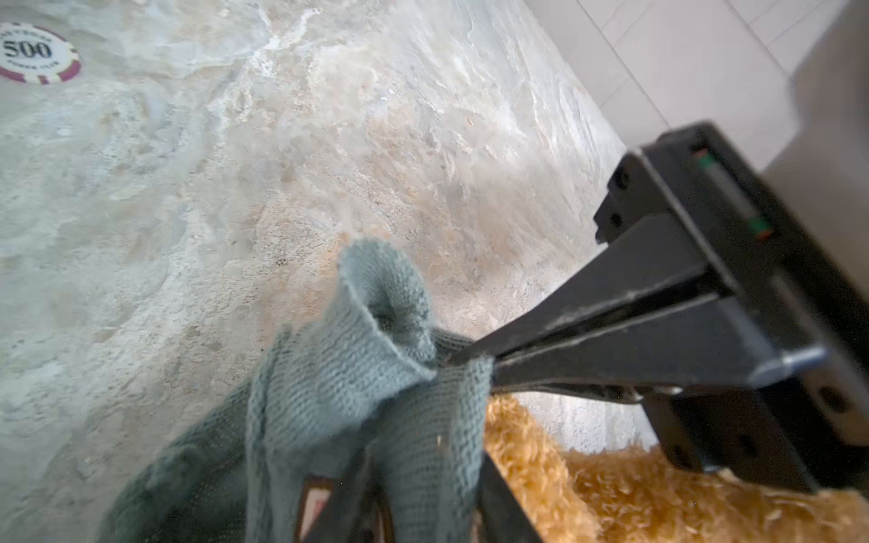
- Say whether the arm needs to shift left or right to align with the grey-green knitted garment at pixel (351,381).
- Should be left.
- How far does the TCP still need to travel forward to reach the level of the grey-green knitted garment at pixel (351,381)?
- Around 10 mm to go.
